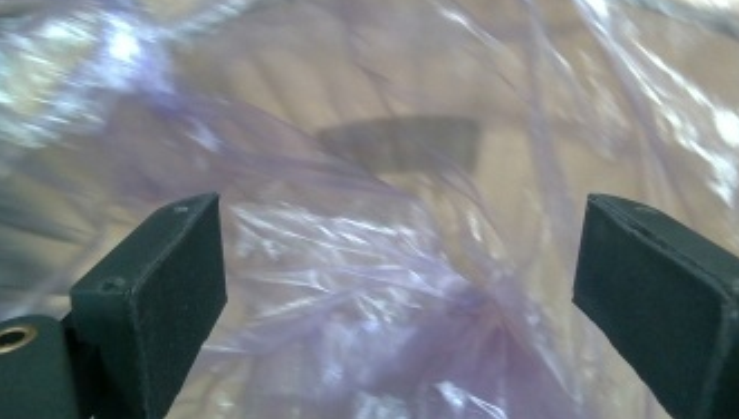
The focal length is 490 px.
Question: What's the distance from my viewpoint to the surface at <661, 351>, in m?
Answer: 0.078m

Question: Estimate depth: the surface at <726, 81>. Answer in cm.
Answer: 33.4cm

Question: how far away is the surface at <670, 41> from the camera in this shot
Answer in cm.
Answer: 34.3cm

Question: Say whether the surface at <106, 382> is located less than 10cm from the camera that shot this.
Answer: yes

